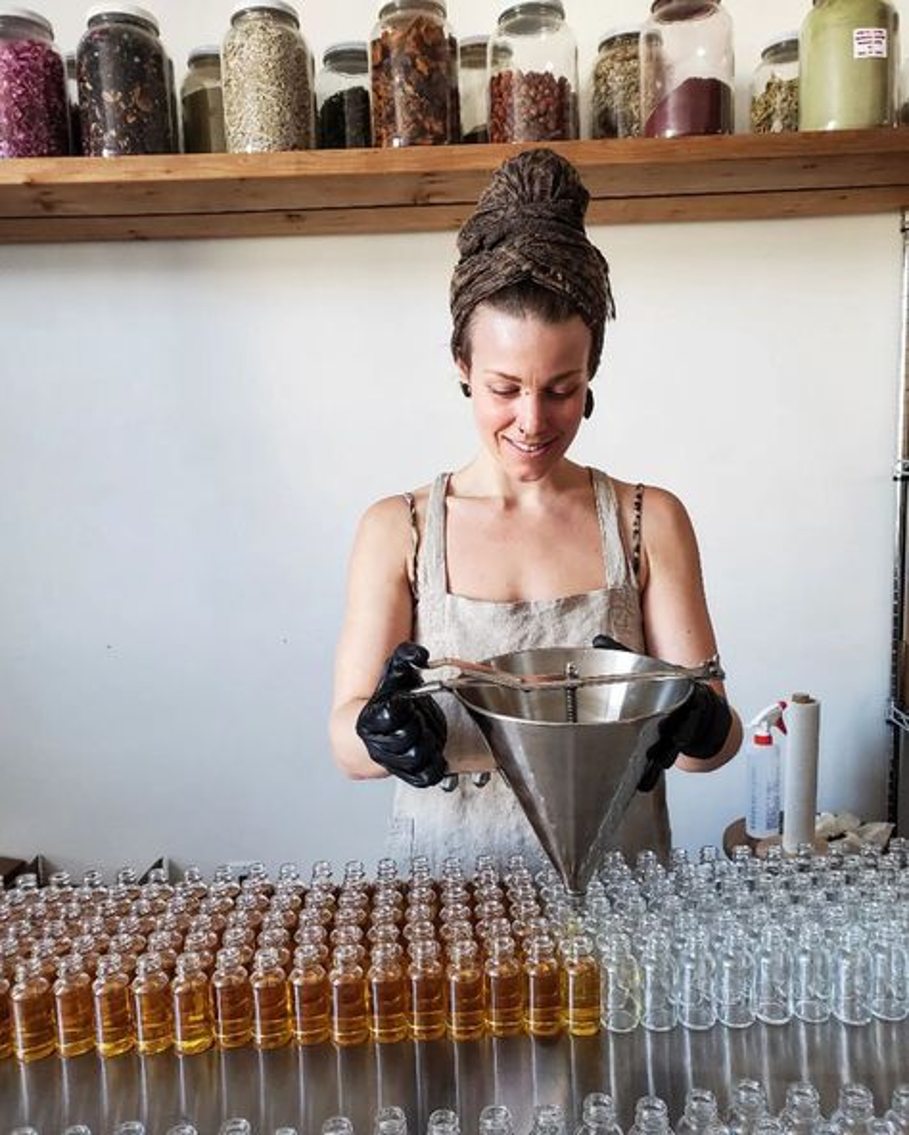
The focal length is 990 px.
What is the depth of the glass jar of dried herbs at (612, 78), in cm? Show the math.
Endpoints: (614, 33), (616, 138)
Actual size ≈ 17.3 cm
Apparent size = √((616 − 614)² + (138 − 33)²) = 105 px
Depth = focal length × actual size / apparent size = 990 × 17.3 / 105 = 163.1 cm
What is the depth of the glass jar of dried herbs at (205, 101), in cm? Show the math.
Endpoints: (198, 49), (204, 153)
Actual size ≈ 17.5 cm
Apparent size = √((204 − 198)² + (153 − 49)²) = 104 px
Depth = focal length × actual size / apparent size = 990 × 17.5 / 104 = 166.6 cm
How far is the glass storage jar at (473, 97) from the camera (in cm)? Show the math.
Endpoints: (473, 37), (473, 144)
Actual size ≈ 18.2 cm
Apparent size = 144 − 37 = 107 px
Depth = focal length × actual size / apparent size = 990 × 18.2 / 107 = 168.4 cm
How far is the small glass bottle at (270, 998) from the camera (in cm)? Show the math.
Endpoints: (267, 948), (273, 1048)
Actual size ≈ 8.2 cm
Apparent size = √((273 − 267)² + (1048 − 948)²) = 100 px
Depth = focal length × actual size / apparent size = 990 × 8.2 / 100 = 81.2 cm
